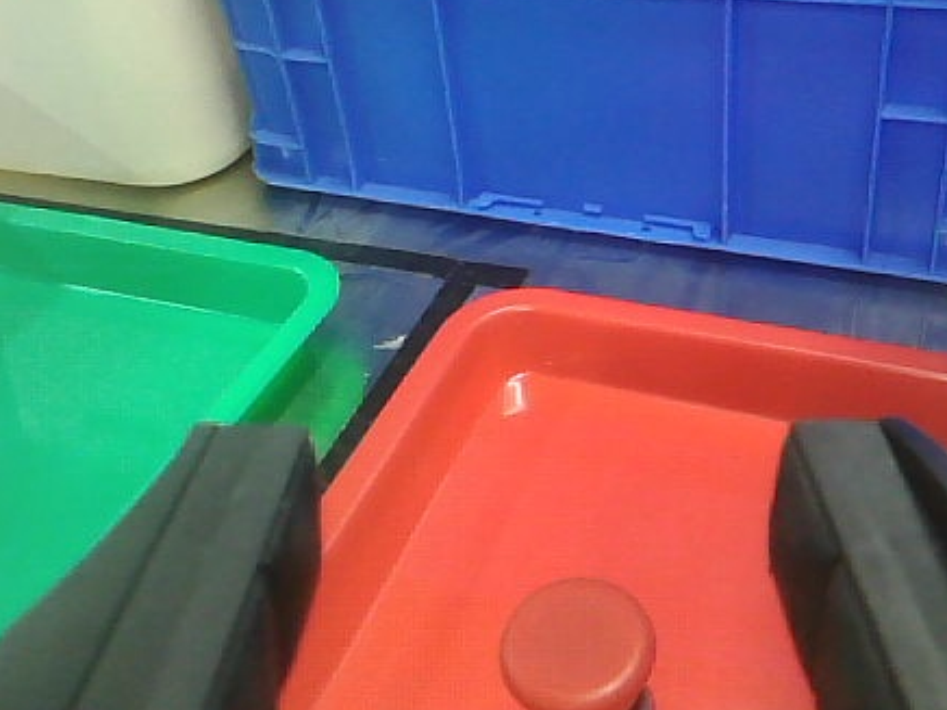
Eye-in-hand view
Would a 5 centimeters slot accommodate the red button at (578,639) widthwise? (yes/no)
Yes
